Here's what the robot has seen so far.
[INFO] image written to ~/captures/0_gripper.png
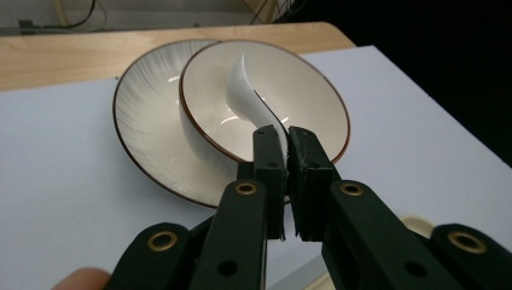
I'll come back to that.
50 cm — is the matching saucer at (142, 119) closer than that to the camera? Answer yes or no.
Yes
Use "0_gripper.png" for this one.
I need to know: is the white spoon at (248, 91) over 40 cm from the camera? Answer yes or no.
No
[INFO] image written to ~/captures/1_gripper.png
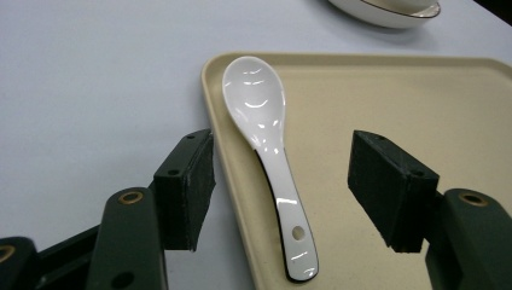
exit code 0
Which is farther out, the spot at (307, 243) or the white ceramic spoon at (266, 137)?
When the spot at (307, 243) and the white ceramic spoon at (266, 137) are compared by camera distance, the farther is the white ceramic spoon at (266, 137).
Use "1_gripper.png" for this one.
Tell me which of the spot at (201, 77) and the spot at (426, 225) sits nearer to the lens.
Between the spot at (201, 77) and the spot at (426, 225), the one closer to the camera is the spot at (426, 225).
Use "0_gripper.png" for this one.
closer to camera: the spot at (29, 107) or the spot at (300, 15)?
Comparing the spot at (29, 107) and the spot at (300, 15), the smaller distance from the camera belongs to the spot at (29, 107).
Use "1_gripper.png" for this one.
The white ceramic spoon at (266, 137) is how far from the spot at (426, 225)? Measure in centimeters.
The real-world distance between the spot at (426, 225) and the white ceramic spoon at (266, 137) is approximately 9.6 cm.
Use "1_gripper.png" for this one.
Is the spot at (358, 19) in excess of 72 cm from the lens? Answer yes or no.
No
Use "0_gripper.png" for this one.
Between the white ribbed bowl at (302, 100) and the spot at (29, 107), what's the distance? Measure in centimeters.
Between the white ribbed bowl at (302, 100) and the spot at (29, 107), the distance is 21.0 cm.
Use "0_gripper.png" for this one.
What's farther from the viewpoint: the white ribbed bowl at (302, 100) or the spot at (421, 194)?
Checking the white ribbed bowl at (302, 100) against the spot at (421, 194), the farther from the camera turns out to be the spot at (421, 194).
